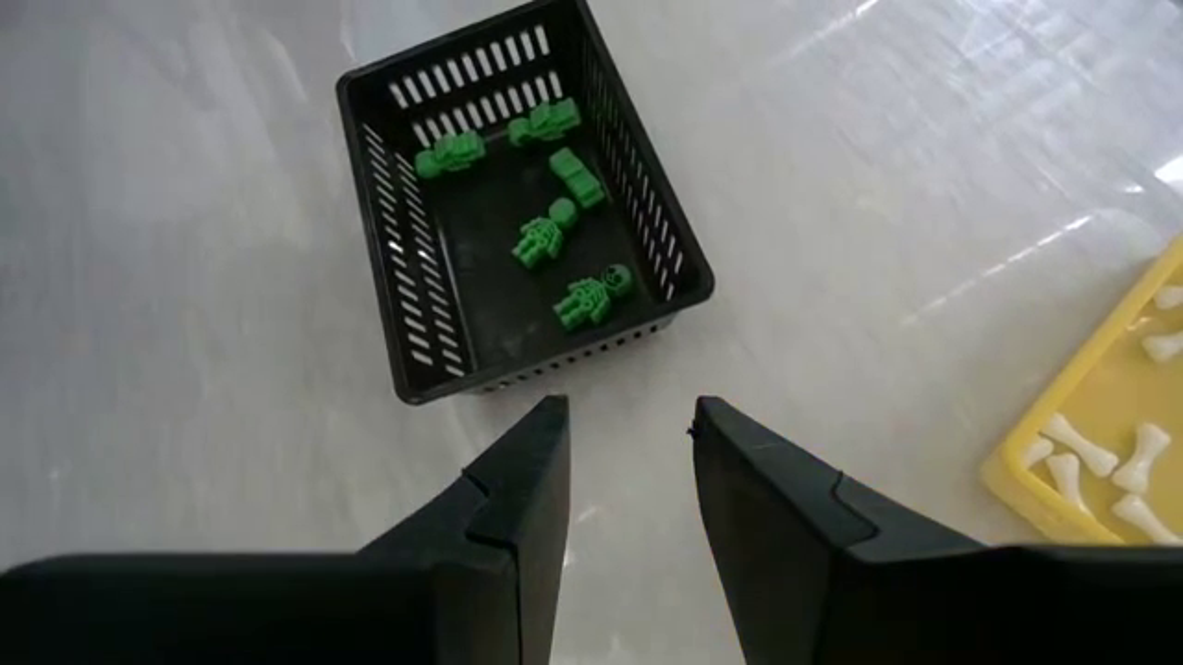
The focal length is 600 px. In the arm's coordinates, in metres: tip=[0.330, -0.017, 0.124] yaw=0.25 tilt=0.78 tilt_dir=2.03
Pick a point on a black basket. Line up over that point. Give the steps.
Black basket: pixel (675, 233)
Spot straight below the gripper: (686, 507)
Gap right in the picture ≈ 0.005 m
Gap up in the picture ≈ 0.087 m
Picture right, in the arm's axes = (cos(yaw), sin(yaw)) = (cos(0.25), sin(0.25)) = (0.969, 0.247)
Picture up, in the arm's axes = (-sin(yaw), cos(yaw)) = (-0.247, 0.969)
Move = gap right · picture right + gap up · picture up = 0.005 · (0.969, 0.247) + 0.087 · (-0.247, 0.969) = (-0.017, 0.086) m
Target = tip + move = (0.330, -0.017) + (-0.017, 0.086) = (0.313, 0.069) m
Distance to move = √((-0.017)² + 0.086²) = 0.088 m
Lined up before the move (within 0.02 m)? 0.088 ≥ 0.02, so no
